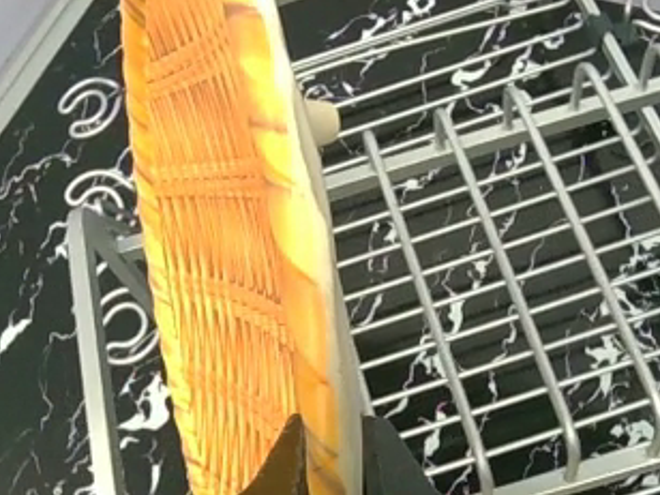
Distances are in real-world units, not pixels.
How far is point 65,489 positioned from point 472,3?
0.463 m

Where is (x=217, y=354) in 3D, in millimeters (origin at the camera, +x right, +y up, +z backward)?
(-29, -28, -217)

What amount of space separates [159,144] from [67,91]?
50.0cm

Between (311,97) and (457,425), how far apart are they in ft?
0.914

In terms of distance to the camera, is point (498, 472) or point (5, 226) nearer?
point (498, 472)

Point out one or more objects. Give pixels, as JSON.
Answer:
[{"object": "rack", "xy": [601, 232]}]

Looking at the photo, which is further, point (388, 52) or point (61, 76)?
point (61, 76)

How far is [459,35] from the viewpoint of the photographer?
65.1 cm

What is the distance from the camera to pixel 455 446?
1.627ft

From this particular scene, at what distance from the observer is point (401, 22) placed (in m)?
0.668

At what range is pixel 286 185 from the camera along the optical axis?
11.5 cm

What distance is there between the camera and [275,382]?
0.181 metres

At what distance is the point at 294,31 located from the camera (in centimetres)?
68.3

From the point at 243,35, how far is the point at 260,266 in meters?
0.067

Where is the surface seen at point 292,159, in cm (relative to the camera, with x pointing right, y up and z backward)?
(-0.5, 1.2, -11.6)

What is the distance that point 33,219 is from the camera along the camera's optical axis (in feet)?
2.094

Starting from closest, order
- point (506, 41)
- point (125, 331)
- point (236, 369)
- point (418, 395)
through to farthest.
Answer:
point (236, 369)
point (418, 395)
point (125, 331)
point (506, 41)

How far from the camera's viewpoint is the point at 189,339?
0.236 meters
